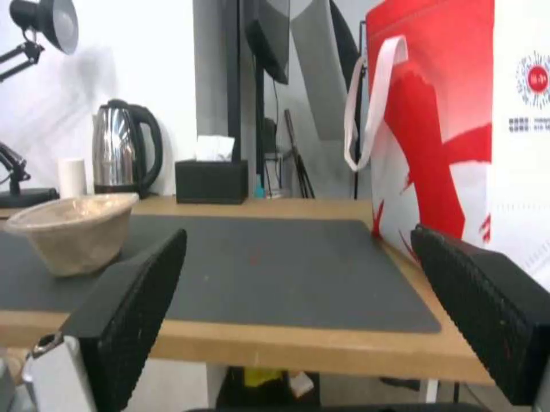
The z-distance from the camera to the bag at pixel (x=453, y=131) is 31 centimeters.
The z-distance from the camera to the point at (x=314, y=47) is 179 centimeters.
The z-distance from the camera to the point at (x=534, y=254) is 30 centimeters.
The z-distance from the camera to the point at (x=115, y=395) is 7 centimeters.
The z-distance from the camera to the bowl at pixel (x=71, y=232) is 34 centimeters.
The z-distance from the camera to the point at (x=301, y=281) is 39 centimeters.
